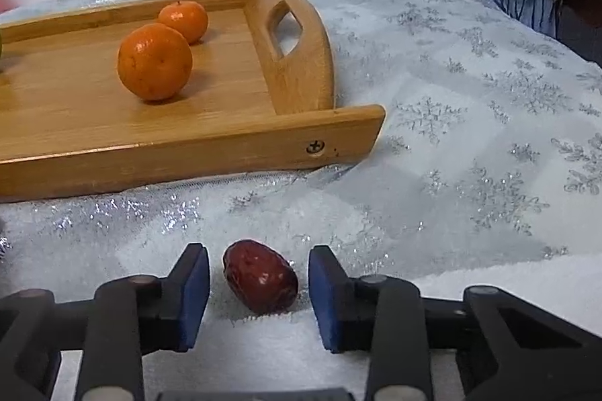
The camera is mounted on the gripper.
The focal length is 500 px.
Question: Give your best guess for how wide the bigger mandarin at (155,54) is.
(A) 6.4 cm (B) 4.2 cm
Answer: B

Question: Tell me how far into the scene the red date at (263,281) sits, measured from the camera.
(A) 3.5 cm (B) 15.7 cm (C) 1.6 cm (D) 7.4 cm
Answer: B

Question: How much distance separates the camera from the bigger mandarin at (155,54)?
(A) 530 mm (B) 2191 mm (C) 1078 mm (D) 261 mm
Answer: D

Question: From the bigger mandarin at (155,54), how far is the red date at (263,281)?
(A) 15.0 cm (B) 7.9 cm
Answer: A

